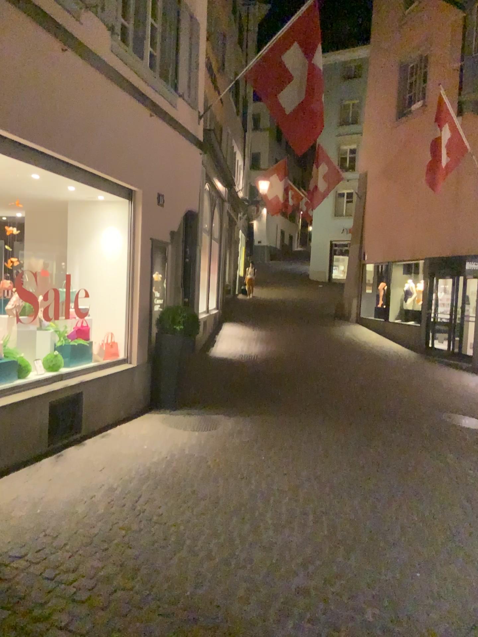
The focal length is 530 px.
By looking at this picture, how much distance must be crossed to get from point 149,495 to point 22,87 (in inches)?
132

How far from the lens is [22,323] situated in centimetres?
471

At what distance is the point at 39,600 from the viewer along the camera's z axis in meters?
2.61

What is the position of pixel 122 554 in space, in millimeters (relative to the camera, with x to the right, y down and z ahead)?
(-692, 1451, 3160)

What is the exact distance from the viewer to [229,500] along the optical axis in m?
4.22

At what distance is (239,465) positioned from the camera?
500 centimetres

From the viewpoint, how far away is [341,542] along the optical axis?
12.4ft

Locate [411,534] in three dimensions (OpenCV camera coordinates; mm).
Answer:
(1346, 1741, 4129)

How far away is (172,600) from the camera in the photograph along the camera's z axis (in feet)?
9.13

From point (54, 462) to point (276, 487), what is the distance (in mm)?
1891

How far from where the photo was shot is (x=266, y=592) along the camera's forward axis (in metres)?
2.99

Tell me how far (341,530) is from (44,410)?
2688 millimetres

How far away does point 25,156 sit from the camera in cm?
429

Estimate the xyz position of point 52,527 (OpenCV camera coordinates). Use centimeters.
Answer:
(-118, 138, 338)

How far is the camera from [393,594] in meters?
3.22
